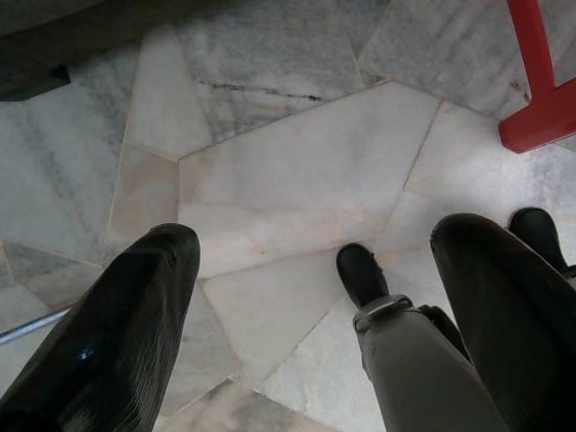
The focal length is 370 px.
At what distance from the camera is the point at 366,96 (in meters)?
0.626

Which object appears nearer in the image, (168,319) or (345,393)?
(168,319)

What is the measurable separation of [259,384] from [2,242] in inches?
22.99

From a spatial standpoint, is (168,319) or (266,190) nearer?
(168,319)

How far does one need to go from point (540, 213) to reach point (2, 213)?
0.990 meters

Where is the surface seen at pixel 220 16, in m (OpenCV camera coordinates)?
(-0.124, -0.353, 0.643)

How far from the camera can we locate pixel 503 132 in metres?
0.598

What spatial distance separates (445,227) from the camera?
0.317 ft

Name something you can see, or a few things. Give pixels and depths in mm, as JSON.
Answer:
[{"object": "marble floor", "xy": [288, 172], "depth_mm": 652}]

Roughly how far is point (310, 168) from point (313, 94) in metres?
0.128

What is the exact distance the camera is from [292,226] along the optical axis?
0.658 m

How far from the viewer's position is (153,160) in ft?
2.231

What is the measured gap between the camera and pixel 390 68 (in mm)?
618

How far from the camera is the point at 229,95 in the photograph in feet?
2.145

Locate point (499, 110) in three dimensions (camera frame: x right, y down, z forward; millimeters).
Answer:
(346, -176, 604)

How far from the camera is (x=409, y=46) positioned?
61.1 centimetres

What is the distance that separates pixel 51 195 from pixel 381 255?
636 mm

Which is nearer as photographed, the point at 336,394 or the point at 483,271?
the point at 483,271
